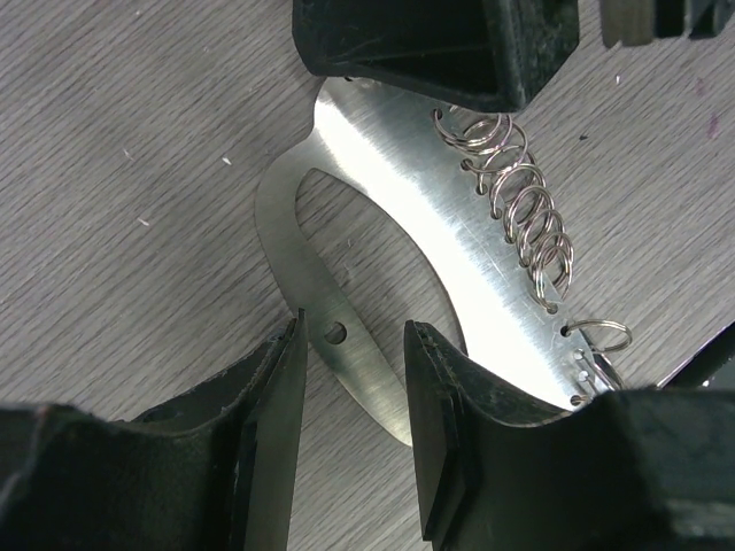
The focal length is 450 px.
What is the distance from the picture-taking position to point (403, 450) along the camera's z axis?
168 millimetres

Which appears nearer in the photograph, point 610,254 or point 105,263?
point 105,263

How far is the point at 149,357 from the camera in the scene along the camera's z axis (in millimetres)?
154

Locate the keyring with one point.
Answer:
(459, 230)

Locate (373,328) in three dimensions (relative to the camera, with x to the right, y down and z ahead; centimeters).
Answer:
(0.2, 1.8, 16.2)

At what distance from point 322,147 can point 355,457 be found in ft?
0.367

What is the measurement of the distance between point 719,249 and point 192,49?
207 mm

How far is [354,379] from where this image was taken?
0.163m

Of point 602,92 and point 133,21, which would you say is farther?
point 602,92

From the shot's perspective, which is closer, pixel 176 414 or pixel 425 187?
pixel 176 414

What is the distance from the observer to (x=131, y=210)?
14.9cm

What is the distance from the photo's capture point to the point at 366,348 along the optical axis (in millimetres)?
162

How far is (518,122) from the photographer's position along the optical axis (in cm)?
16.1

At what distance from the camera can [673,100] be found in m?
0.167

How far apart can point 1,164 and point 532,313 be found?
0.187 m

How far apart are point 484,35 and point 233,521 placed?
0.093 m

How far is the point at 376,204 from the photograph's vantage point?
158 millimetres

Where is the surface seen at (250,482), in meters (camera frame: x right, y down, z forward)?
(-0.019, 0.033, 0.072)
